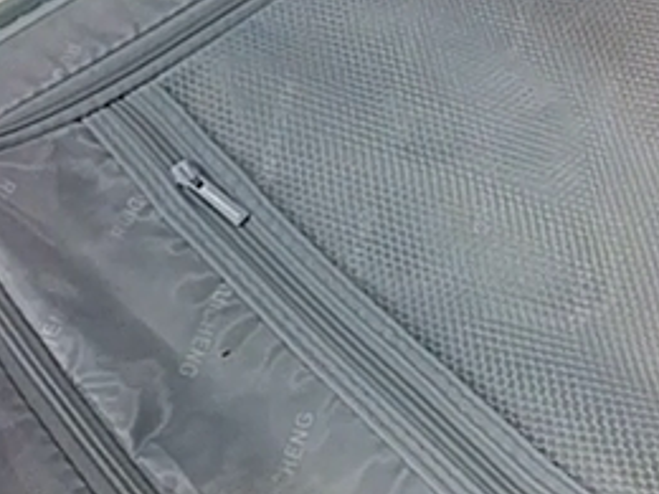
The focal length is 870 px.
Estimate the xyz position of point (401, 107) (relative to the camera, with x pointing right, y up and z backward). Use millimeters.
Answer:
(30, 59, -360)

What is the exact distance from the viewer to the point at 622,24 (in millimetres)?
365

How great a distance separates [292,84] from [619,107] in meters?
0.14

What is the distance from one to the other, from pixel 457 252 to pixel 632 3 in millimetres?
149

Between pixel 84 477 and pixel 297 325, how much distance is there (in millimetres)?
101

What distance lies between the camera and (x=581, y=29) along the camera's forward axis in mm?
369

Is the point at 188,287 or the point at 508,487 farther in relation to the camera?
the point at 188,287

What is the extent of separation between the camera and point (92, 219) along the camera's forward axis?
0.33m

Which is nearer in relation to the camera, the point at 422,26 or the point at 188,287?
the point at 188,287

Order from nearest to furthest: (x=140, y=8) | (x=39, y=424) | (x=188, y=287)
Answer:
(x=39, y=424)
(x=188, y=287)
(x=140, y=8)

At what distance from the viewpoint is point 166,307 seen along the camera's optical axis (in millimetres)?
325

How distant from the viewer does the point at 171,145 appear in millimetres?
354

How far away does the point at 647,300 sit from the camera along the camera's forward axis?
307mm

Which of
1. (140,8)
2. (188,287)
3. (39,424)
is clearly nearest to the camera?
(39,424)

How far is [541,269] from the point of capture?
323mm

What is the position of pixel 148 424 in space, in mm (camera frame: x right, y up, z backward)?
(-62, -60, -286)

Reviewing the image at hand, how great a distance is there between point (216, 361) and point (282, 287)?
39 millimetres

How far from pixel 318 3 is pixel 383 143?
3.15 inches

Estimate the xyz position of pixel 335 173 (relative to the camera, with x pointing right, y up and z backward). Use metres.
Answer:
(0.003, 0.030, -0.352)

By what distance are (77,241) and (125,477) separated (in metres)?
0.10

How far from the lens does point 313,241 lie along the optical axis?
1.124 ft

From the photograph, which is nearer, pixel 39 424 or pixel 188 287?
pixel 39 424

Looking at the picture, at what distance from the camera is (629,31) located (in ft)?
1.19
